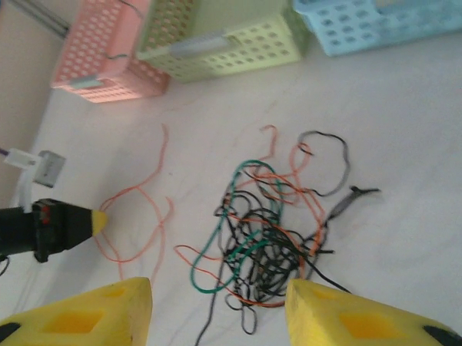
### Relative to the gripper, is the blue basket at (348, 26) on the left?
no

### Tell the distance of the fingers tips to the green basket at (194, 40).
30.7 cm

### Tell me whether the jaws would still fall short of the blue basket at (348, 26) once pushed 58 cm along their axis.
no

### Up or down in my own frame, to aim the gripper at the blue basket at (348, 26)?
up

